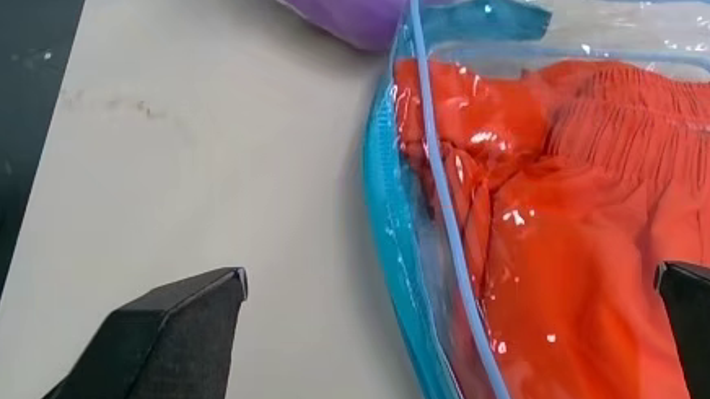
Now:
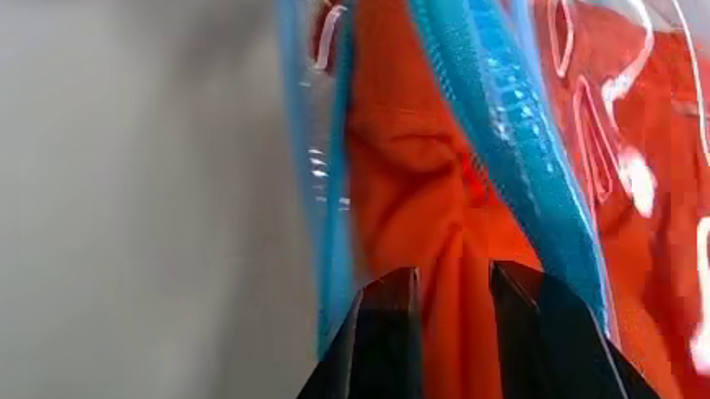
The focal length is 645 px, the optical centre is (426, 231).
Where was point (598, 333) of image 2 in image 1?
on the gripper
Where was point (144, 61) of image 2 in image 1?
hidden
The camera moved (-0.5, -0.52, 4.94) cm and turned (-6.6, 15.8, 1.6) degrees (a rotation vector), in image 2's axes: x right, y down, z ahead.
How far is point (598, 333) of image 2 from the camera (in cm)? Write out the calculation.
In image 1: it moves with the camera, so can't triangulate
Depth by eye ≈ 7.5 cm
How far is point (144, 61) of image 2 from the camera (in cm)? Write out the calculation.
In image 1: hidden, so can't triangulate
Depth by eye ≈ 18.2 cm
